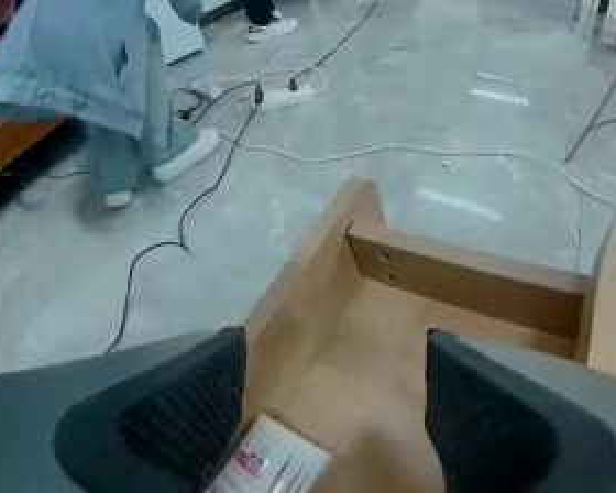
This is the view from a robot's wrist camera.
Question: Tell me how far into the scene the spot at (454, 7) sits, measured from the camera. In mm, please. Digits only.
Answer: 1520

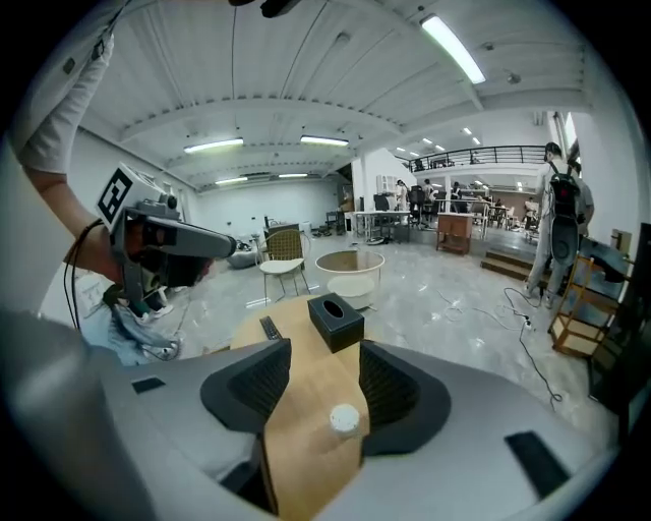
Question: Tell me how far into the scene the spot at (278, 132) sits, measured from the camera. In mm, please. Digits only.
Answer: 2828

